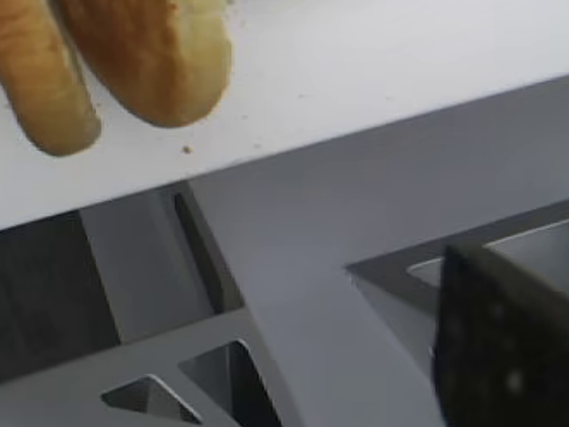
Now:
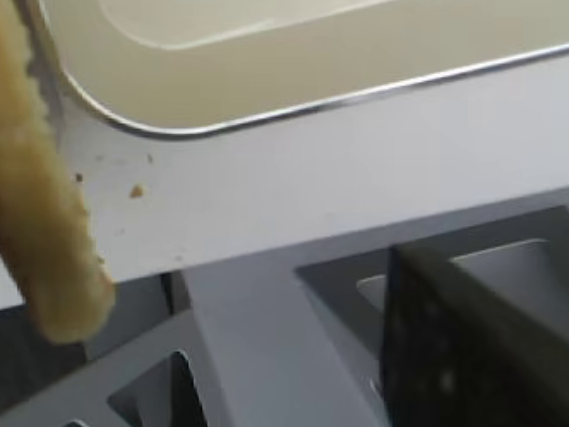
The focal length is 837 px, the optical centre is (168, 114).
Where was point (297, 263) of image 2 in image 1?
[348, 259]
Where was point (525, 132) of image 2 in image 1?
[559, 6]
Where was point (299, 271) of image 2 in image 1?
[350, 268]
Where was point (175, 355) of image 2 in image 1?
[234, 344]
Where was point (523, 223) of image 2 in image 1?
[563, 205]
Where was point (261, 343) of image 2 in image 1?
[318, 333]
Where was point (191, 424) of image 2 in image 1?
[256, 401]
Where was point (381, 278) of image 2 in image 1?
on the gripper
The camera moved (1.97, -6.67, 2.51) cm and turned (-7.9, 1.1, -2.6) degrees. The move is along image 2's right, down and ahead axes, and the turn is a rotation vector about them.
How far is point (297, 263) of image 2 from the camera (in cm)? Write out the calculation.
Same point in image 1: (348, 259)
Lens distortion: small
With the camera's turn undone = (348, 259) rotated by (7.9, -1.1, 2.6) degrees = (325, 149)
Parallax in y = 149 - 263 = -114 px
Pixels from centre = 149 - 114 = 35 px
Depth = (focal length · move down - pixels from centre · move ahead) / parallax = (837 · (-6.67) - 35 · 2.51) / (-114) = (-5582.79 - 87.85) / (-114) = -5670.64 / (-114) = 49.7 cm
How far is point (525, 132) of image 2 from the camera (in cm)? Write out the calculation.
Same point in image 1: (559, 6)
Lens distortion: small
With the camera's turn undone = (559, 6) rotated by (7.9, -1.1, 2.6) degrees = (557, -95)
Parallax in y = -95 - 132 = -227 px
Pixels from centre = -95 - 114 = -209 px
Depth = (focal length · move down - pixels from centre · move ahead) / parallax = (837 · (-6.67) - (-209) · 2.51) / (-227) = (-5582.79 - (-524.59)) / (-227) = -5058.2 / (-227) = 22.3 cm
